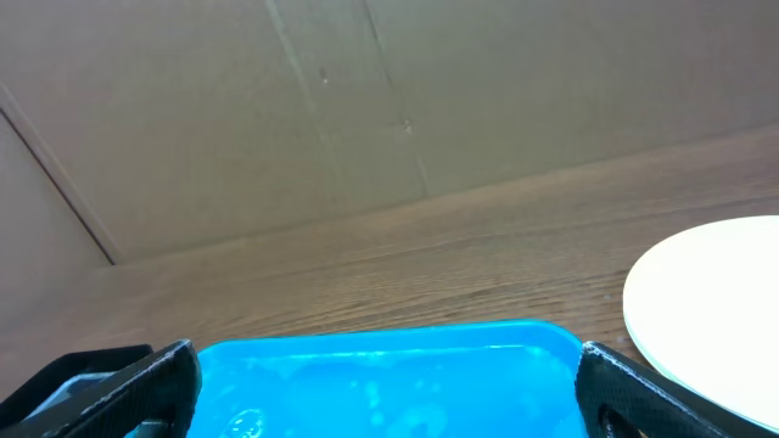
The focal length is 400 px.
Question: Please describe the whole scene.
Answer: A shiny blue tray and a round white plate sit on a brown wood-grain surface. A plain grey-brown panel stands behind them, and two dark gripper fingers reach in from the bottom edge.

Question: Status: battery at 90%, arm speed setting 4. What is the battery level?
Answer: 90%

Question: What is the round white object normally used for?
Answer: It looks like a plate, which is normally used for serving or holding food.

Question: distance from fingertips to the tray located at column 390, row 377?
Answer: ~26.0 centimetres

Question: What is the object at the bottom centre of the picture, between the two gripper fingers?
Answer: A shiny bright blue tray

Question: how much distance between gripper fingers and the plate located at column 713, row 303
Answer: ~30.5 centimetres

